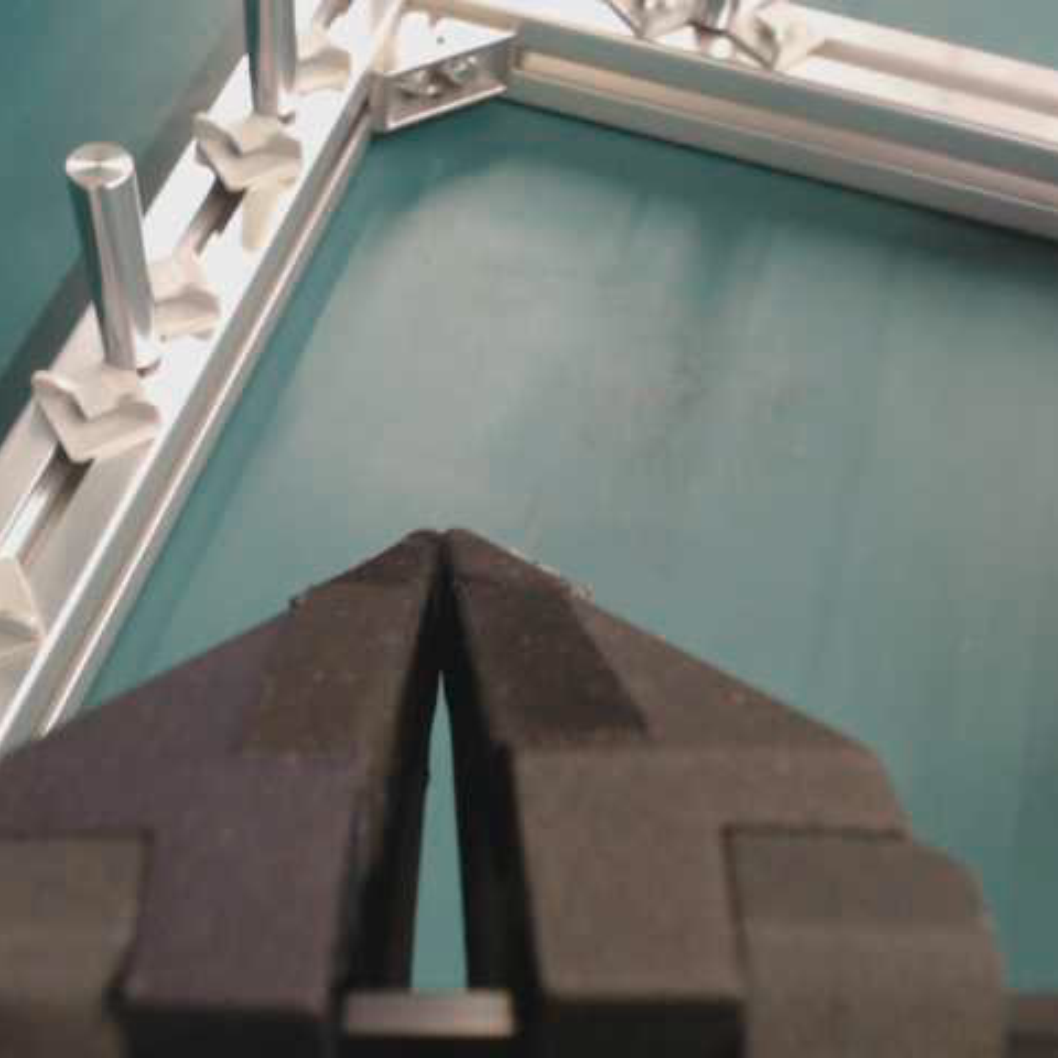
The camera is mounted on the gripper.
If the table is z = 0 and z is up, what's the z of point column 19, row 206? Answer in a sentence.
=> Its height is 0.0 centimetres.
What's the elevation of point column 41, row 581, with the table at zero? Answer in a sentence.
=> It's 2.5 centimetres up.
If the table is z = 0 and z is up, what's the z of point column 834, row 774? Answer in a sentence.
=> Its height is 19.3 centimetres.
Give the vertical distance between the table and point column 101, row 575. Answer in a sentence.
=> Its height is 1.9 centimetres.
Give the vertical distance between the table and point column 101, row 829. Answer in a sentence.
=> It's 19.3 centimetres up.
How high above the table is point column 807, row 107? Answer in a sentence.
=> Its height is 2.1 centimetres.
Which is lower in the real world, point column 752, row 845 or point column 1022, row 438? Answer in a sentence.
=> It's point column 1022, row 438.
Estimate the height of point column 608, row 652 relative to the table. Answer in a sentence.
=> It's 17.8 centimetres up.
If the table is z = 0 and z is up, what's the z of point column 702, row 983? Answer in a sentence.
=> It's 19.9 centimetres up.
